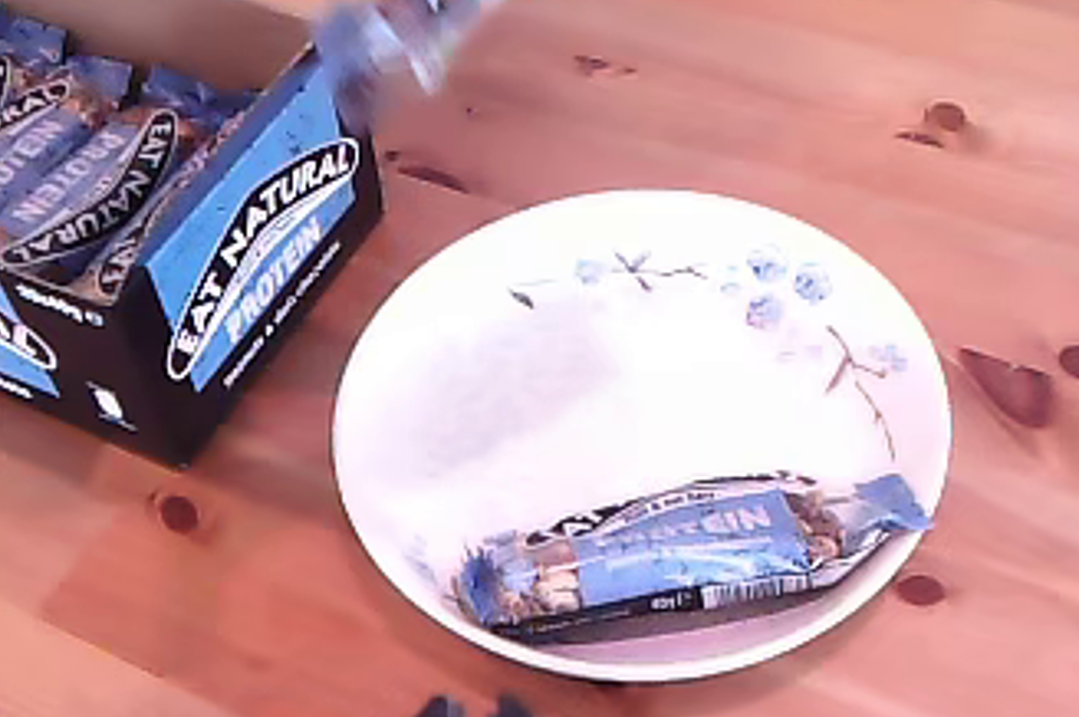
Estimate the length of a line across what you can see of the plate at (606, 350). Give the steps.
Physical span ≈ 19.2 cm
Edge pixels: (337, 435), (949, 435)
Apparent span = 949 - 337 = 612 px
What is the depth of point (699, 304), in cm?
53.0
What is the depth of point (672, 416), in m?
0.505
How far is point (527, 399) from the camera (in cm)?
51.5
